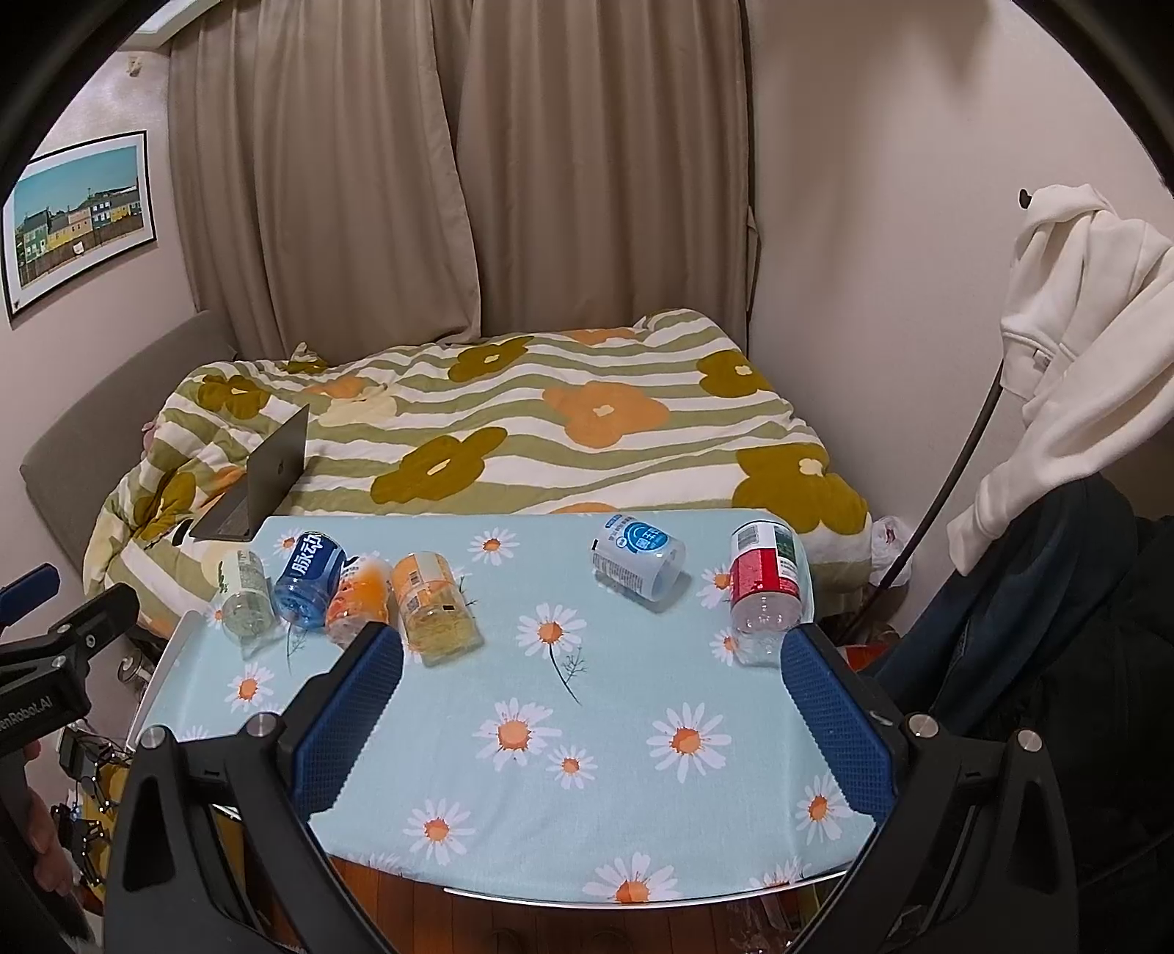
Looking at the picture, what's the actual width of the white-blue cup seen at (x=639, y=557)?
8.4cm.
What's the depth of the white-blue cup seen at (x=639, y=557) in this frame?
39.2cm.
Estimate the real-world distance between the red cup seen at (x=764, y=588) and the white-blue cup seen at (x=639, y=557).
11.2cm.
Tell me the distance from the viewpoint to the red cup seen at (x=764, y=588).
35.0cm.
